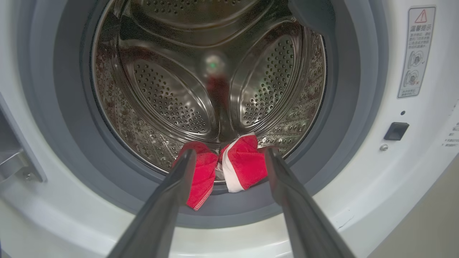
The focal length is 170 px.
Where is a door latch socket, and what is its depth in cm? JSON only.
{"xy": [395, 130], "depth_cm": 18.8}
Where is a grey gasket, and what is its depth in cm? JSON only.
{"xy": [323, 179], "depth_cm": 21.5}
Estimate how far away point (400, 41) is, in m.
0.140
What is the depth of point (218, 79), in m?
0.489
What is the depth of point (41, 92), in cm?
13.5
